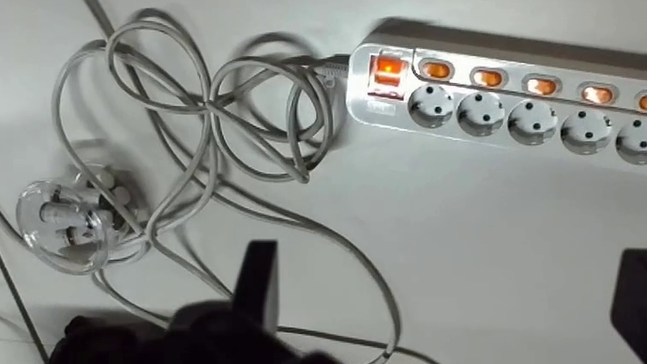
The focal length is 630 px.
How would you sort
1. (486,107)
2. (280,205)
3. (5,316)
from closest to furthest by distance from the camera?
1. (486,107)
2. (280,205)
3. (5,316)

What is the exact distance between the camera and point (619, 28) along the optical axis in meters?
0.497

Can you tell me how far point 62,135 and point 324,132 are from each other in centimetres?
31.1

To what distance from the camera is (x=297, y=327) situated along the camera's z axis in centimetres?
74.7

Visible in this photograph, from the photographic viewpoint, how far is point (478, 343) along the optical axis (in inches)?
26.51

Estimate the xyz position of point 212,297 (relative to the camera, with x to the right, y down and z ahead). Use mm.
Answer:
(-136, 141, 768)

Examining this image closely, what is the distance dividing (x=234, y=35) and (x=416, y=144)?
20.3 centimetres

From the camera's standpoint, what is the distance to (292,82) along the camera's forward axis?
23.98 inches

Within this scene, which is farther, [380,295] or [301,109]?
[380,295]

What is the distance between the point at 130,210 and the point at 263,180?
0.174 m

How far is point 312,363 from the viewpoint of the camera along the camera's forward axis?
0.096m

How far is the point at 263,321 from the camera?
0.415 ft

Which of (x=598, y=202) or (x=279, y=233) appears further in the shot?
(x=279, y=233)

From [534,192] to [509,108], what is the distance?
10.2 centimetres

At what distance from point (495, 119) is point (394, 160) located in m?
0.111

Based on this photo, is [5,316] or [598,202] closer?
[598,202]

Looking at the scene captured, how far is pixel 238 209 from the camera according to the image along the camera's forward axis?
2.208ft

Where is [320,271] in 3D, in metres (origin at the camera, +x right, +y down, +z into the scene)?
(-0.003, 0.100, 0.699)

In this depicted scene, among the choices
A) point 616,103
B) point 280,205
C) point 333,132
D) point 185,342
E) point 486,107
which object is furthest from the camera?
point 280,205

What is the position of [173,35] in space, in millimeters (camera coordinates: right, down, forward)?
(-146, -143, 620)

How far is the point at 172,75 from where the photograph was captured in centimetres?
64.9

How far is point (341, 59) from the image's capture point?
0.582 m

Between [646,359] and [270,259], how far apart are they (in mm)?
90
